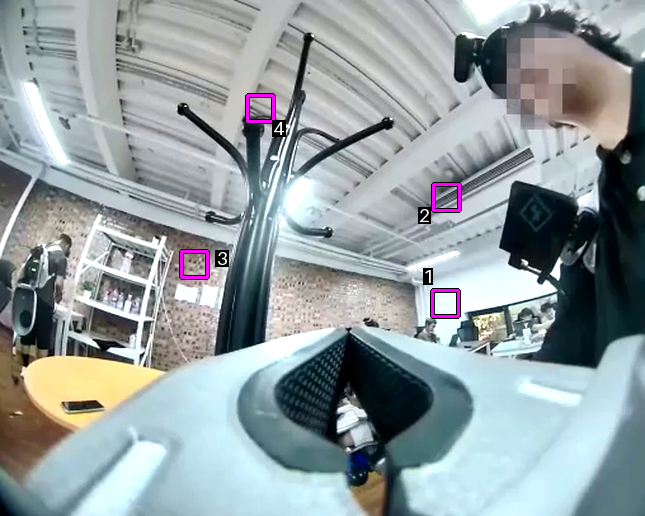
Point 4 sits 1.57 m from the camera.
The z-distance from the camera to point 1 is 4.31 m.
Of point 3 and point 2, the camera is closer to point 2.
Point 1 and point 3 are 5.45 m apart.
